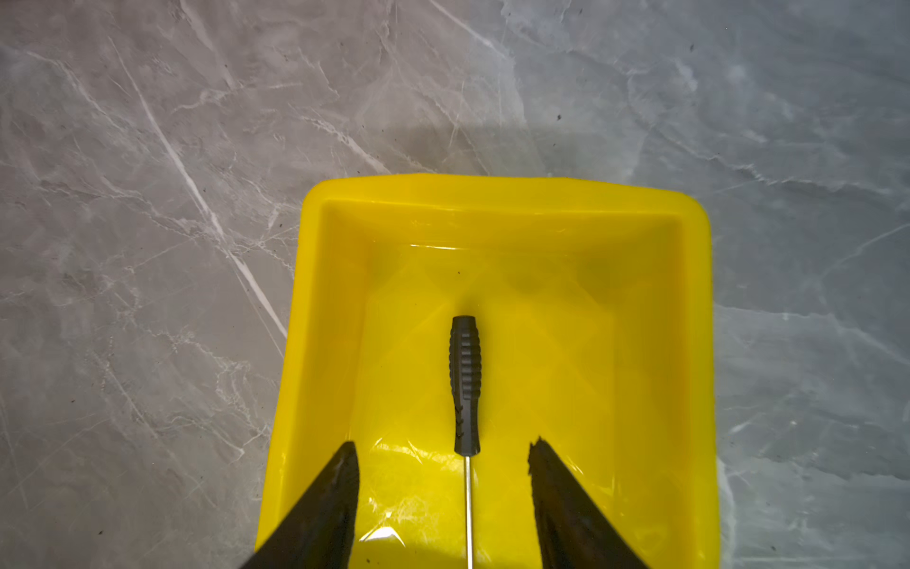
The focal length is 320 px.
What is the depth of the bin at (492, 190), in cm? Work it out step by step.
Physical size ≈ 18.2 cm
Edges: (283, 371), (714, 371)
Apparent size = 714 - 283 = 431 px
Depth = focal length · physical size / apparent size = 320 · 18.2 / 431 = 13.5 cm
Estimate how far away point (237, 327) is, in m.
0.232
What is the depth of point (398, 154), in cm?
23.4
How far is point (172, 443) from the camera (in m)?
0.225
